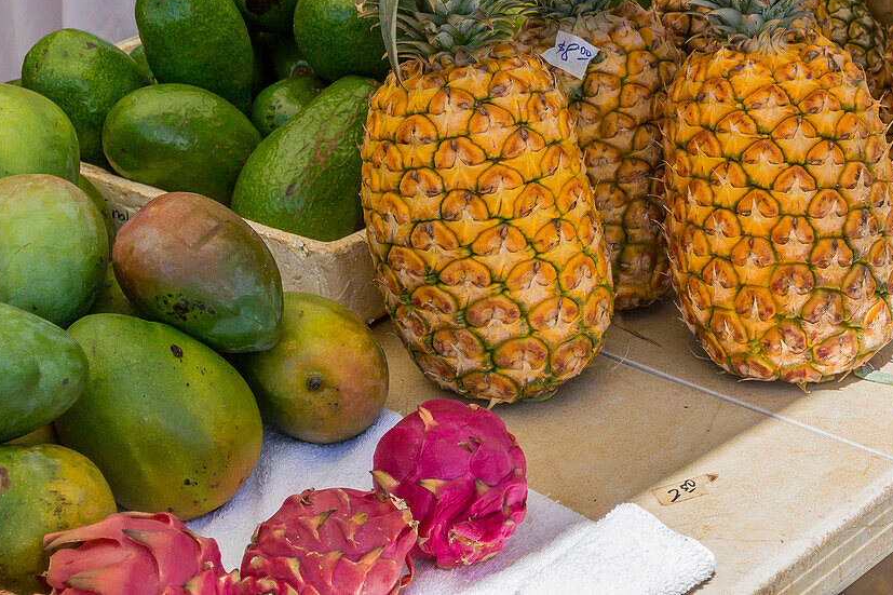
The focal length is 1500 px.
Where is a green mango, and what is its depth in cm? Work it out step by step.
Pixel: (161, 417)
Endpoints: (80, 320), (230, 496)
Span in pixels = √((230 − 80)² + (496 − 320)²) = 231 px
True span ≈ 12.8 cm
Depth = focal length × true span / span in pixels = 1500 × 12.8 / 231 = 83.1 cm
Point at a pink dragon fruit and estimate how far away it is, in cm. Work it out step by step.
Pixel: (137, 558)
Endpoints: (44, 546), (238, 578)
Span in pixels = √((238 − 44)² + (578 − 546)²) = 197 px
True span ≈ 9.4 cm
Depth = focal length × true span / span in pixels = 1500 × 9.4 / 197 = 71.6 cm
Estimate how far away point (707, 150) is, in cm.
93.9
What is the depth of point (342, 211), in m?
1.052
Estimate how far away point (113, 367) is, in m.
0.826
